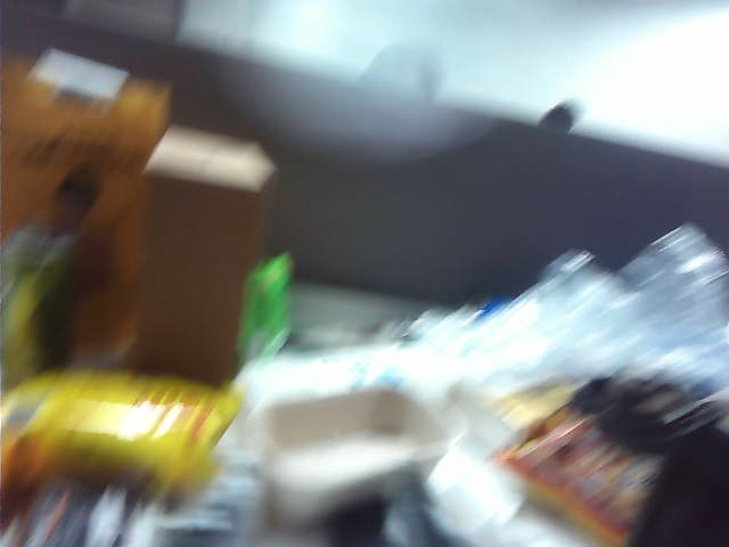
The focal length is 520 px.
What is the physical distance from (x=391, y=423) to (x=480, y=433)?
101mm

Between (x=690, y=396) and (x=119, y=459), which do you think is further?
(x=119, y=459)

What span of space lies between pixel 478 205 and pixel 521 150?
93 millimetres

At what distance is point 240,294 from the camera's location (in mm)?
449

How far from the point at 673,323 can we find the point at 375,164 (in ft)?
1.334

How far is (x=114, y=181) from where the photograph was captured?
0.524 metres

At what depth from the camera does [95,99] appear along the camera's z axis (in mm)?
501

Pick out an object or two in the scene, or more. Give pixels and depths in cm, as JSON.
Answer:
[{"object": "brown cardboard box", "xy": [199, 268], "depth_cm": 43.1}, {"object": "beige tray", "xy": [347, 438], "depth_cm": 49.9}, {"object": "yellow snack bag", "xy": [115, 427], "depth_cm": 35.3}]

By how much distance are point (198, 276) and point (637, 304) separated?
447 mm

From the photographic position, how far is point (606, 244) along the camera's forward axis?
0.780 meters

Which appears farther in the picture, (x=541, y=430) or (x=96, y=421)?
(x=541, y=430)

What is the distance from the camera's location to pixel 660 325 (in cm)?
54.3

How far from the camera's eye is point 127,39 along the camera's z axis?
0.640 metres

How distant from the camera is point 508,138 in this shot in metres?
0.711

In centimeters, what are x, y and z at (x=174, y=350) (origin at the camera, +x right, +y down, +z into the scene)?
(-17.2, 6.5, 44.8)

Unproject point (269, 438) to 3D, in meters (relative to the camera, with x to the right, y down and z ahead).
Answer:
(-0.090, 0.140, 0.443)

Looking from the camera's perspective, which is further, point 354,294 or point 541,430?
point 354,294

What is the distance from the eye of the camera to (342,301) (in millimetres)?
749
